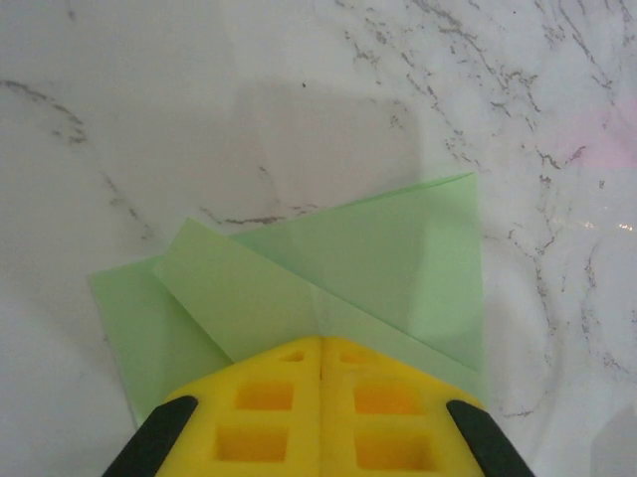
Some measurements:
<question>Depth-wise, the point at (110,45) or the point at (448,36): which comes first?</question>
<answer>The point at (110,45).</answer>
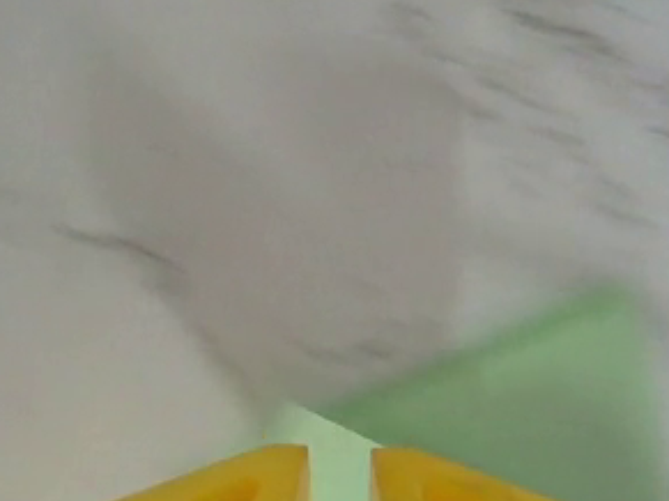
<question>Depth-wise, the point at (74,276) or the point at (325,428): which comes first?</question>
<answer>The point at (74,276).</answer>
